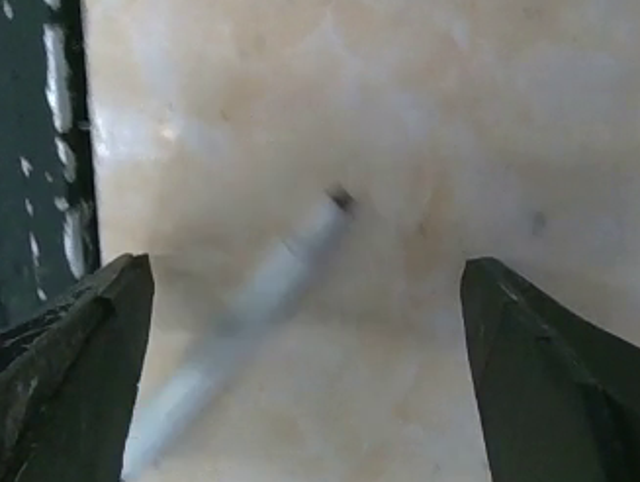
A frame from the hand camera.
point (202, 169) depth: 14.7 centimetres.
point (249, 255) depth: 15.5 centimetres.
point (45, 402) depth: 9.1 centimetres.
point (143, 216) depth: 15.2 centimetres.
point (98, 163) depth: 14.8 centimetres.
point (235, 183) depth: 14.8 centimetres.
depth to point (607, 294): 15.3 centimetres.
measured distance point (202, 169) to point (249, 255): 2.0 centimetres.
